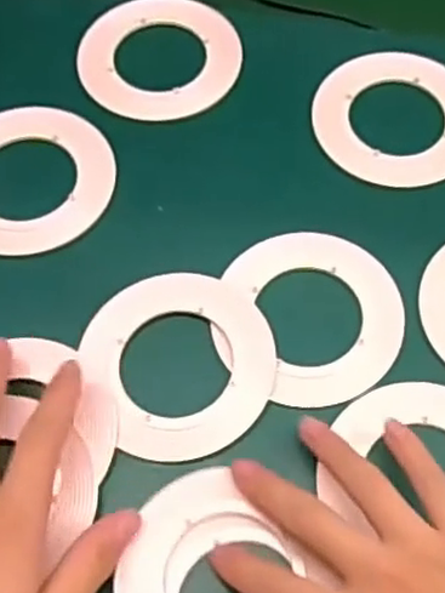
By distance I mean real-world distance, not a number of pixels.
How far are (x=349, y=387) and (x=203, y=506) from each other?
0.316ft

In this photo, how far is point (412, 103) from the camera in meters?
0.49

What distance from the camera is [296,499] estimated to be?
35.5 cm

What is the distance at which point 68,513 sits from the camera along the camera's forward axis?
0.38 metres

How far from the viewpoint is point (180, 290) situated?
1.436 feet

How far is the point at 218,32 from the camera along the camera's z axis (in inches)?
20.62

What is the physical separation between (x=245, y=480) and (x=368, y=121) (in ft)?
0.78

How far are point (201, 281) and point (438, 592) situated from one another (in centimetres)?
20.7

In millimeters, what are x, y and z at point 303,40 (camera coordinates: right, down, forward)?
(53, -165, 519)

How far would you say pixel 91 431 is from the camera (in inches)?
15.80

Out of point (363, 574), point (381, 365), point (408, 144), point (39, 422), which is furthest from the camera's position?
point (408, 144)

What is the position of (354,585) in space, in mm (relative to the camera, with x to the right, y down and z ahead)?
(54, 118, 322)

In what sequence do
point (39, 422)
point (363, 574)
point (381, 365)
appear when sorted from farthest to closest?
point (381, 365)
point (39, 422)
point (363, 574)

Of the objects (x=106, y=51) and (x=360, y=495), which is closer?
(x=360, y=495)

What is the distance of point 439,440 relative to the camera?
39.7 centimetres

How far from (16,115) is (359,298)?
0.24 meters

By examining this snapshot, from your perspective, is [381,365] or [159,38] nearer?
[381,365]

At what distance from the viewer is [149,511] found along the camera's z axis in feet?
1.26

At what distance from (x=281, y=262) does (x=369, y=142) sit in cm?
10.0

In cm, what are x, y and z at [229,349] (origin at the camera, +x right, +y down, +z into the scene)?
(0.4, 2.8, 42.2)

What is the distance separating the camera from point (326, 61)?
1.674 feet
